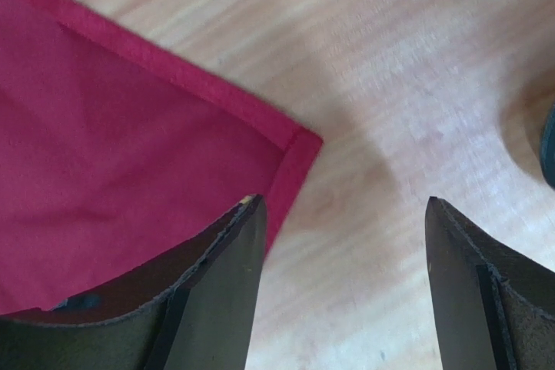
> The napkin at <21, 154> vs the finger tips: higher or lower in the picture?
higher
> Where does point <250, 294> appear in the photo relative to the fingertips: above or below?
below
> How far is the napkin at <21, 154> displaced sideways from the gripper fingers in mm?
111 mm to the left
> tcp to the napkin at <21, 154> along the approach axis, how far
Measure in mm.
25 mm
